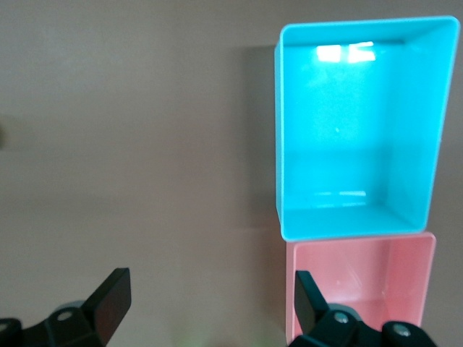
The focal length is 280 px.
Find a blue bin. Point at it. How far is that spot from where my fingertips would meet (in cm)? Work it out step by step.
Where the fingertips would meet: at (214, 276), depth ≈ 16.4 cm
Blue bin: at (362, 86), depth ≈ 48.6 cm
Forward = object depth − fingertip depth = 48.6 − 16.4 = 32.2 cm
Right of the fingertips ≈ 23.7 cm
Down from the fingertips ≈ -21.4 cm
Total distance = √(forward² + right² + down²) = √(32.2² + 23.7² + (-21.4)²) = 45.3 cm
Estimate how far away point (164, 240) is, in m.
0.56
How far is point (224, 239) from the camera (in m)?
0.56
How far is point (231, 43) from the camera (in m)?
0.46
